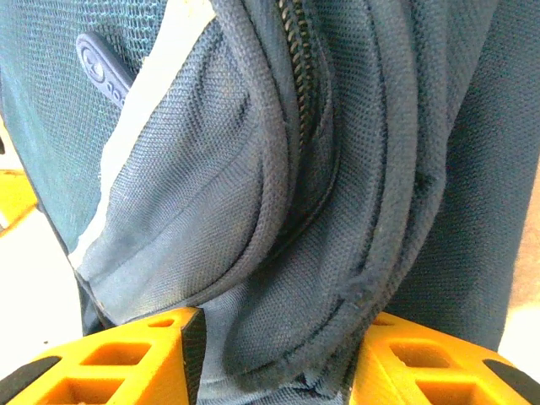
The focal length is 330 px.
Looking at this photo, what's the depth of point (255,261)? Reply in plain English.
About 73 millimeters from the camera.
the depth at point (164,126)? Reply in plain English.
It's 70 millimeters away.
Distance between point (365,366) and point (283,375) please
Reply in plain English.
~18 millimeters
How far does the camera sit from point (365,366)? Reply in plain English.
Roughly 68 millimeters from the viewpoint.
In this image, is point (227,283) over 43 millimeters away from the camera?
Yes
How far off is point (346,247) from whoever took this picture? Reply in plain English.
61 millimeters, roughly.
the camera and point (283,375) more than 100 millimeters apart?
No
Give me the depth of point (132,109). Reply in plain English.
Looks like 77 millimeters.
